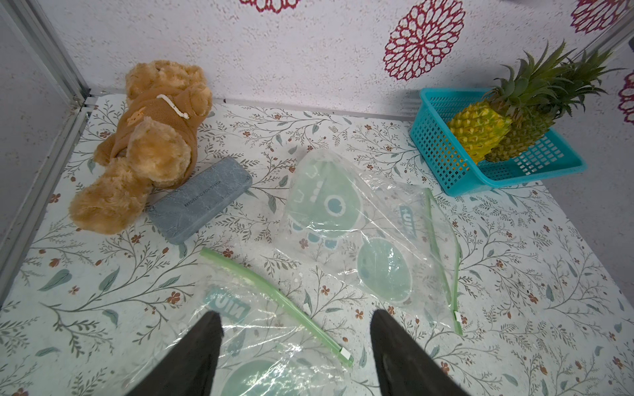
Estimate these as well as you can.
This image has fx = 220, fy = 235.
According to the wrist camera, the brown teddy bear sits relative to the claw's center line at 2 cm up.
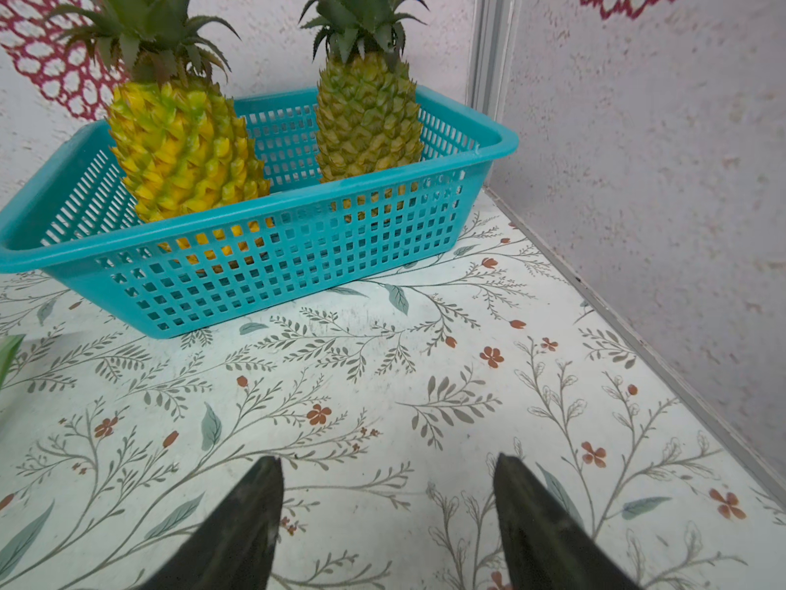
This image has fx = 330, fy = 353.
According to the wrist camera, the pineapple at (368, 109) sits relative to the claw's center line at 9 cm up.
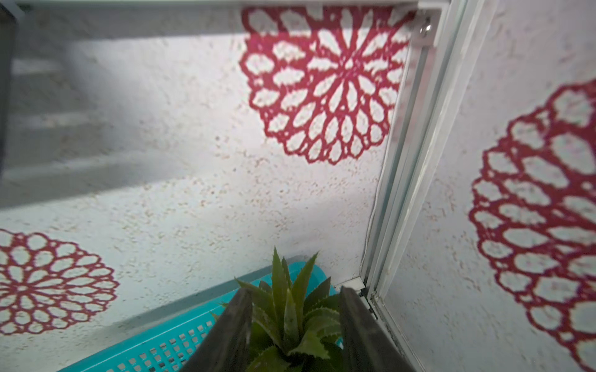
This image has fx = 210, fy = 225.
According to the wrist camera, the basket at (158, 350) sits relative to the claw's center line at 19 cm down.
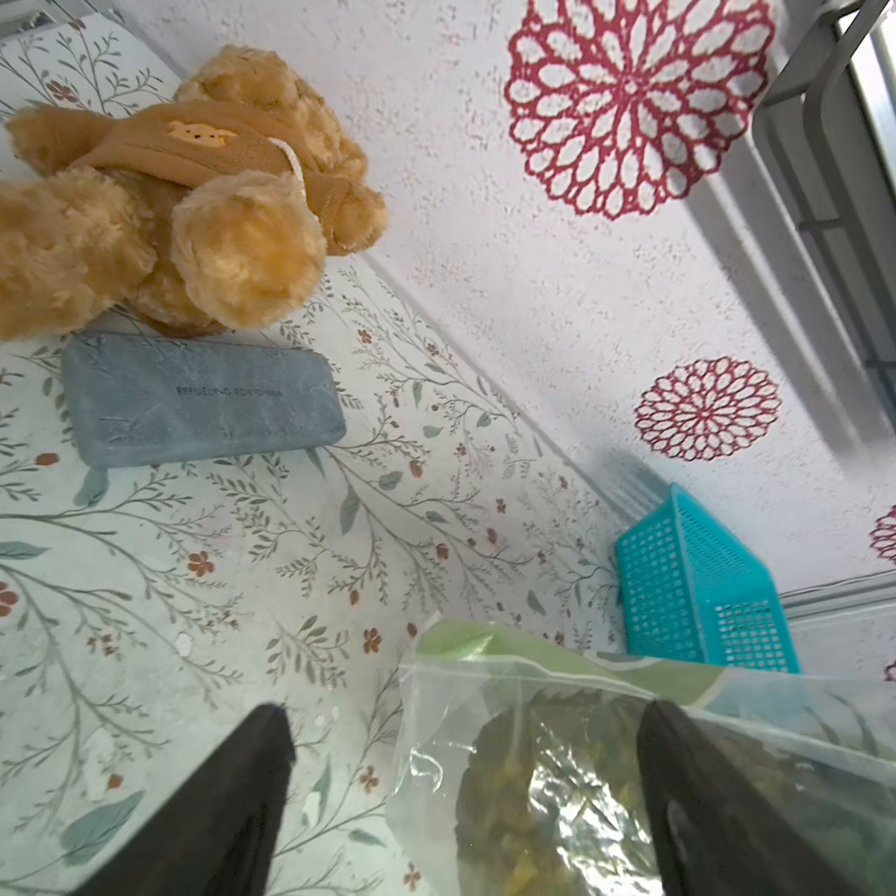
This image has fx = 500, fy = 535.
According to the wrist camera, the teddy bear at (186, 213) sits relative to the claw's center line at 7 cm up.
